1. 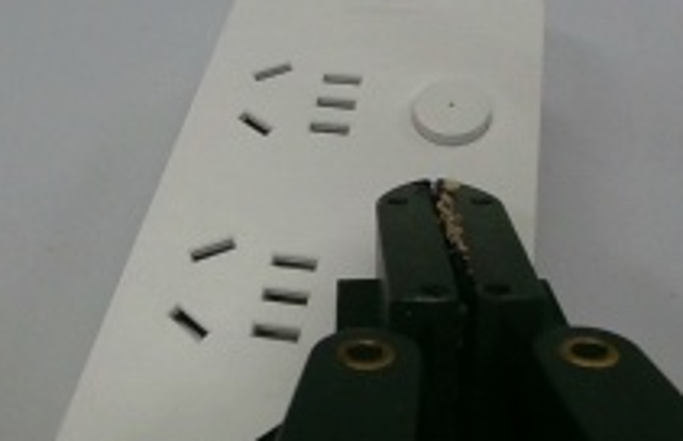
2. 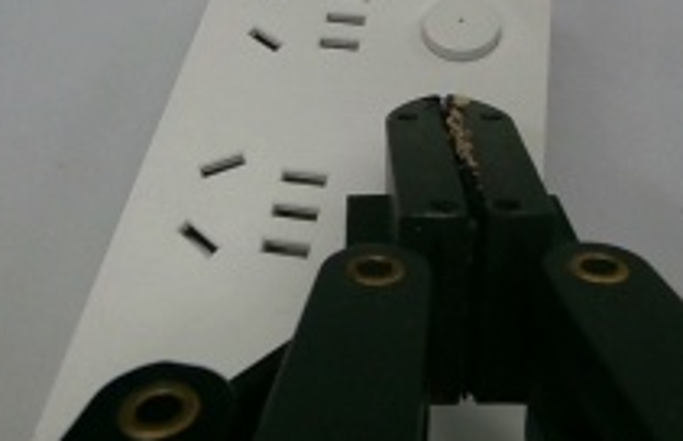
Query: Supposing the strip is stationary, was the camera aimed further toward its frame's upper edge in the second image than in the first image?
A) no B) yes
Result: A)
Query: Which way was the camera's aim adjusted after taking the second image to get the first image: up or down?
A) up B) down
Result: A)
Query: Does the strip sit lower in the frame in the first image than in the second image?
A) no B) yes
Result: B)
